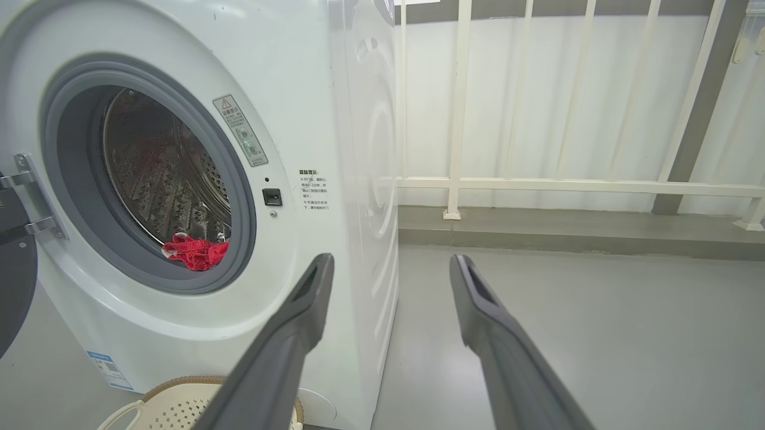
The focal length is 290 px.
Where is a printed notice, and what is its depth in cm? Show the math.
Pixel: (314, 192)
Edges: (312, 169), (316, 209)
Span in the image = sqrt((316 - 312)^2 + (209 - 169)^2) = 40 px
Actual span ≈ 4.4 cm
Depth = focal length * actual span / span in the image = 290 * 4.4 / 40 = 31.9 cm
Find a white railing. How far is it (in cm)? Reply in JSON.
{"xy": [455, 183], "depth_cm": 119.7}
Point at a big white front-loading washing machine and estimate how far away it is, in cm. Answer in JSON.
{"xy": [198, 111], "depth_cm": 32.4}
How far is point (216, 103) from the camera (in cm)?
31.7
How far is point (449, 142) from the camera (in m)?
1.219
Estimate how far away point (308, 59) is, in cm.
26.7
